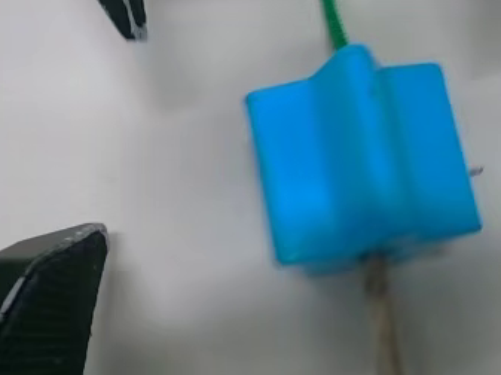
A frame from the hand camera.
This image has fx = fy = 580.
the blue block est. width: 3.2 cm
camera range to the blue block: 8.5 cm
